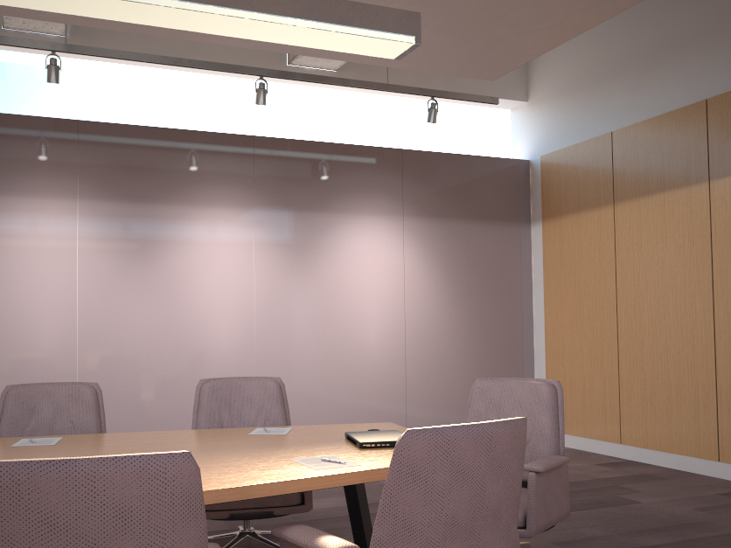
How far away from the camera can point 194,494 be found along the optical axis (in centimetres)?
165

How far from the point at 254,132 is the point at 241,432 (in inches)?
184

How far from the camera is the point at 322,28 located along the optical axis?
3.11 m

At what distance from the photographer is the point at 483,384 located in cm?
392

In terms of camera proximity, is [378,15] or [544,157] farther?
[544,157]

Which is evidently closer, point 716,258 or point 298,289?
point 716,258

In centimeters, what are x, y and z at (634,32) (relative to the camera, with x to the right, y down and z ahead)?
(243, -218, 716)

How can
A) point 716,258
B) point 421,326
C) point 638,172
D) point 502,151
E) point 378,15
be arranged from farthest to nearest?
point 502,151 → point 421,326 → point 638,172 → point 716,258 → point 378,15

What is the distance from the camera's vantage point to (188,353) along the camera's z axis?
6859 mm

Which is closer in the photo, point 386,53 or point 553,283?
point 386,53

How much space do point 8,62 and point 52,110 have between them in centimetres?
53

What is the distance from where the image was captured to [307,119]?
7.86 meters

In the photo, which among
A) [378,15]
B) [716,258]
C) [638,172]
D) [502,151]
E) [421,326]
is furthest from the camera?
[502,151]

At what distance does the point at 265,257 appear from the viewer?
284 inches

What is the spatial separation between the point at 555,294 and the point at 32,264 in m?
5.04

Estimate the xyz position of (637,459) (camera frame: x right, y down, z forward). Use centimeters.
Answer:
(244, 166, 698)

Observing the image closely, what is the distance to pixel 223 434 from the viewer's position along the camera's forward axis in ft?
11.1

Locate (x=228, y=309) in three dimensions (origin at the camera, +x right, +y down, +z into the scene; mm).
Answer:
(-1249, 328, 7039)

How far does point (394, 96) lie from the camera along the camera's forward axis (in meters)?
8.28

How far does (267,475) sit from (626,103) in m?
5.95

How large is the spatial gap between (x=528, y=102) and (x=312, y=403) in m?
4.06

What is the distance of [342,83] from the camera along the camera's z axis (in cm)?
625

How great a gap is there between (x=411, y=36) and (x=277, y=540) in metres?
2.55
